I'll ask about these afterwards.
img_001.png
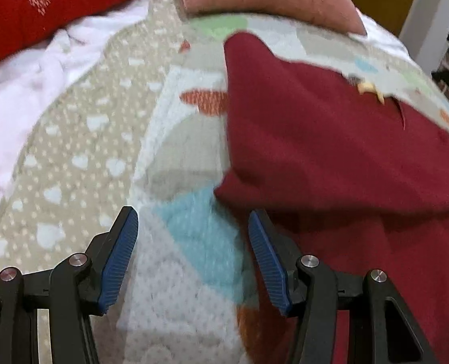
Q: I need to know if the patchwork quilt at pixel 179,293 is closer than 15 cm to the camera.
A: yep
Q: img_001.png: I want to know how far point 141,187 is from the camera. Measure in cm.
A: approx. 15.2 cm
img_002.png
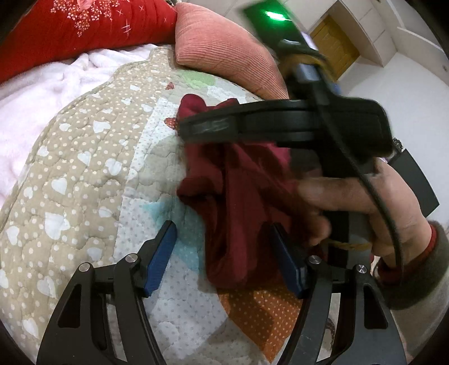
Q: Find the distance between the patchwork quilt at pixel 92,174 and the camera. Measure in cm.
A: approx. 10.0 cm
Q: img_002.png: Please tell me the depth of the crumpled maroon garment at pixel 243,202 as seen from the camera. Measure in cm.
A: approx. 12.5 cm
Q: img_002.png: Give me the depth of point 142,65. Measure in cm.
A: approx. 23.7 cm
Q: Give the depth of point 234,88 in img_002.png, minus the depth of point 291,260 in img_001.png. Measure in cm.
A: 28.7 cm
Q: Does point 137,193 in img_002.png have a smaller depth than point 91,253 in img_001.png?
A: nope
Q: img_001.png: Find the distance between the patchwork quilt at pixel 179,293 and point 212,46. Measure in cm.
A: approx. 28.4 cm
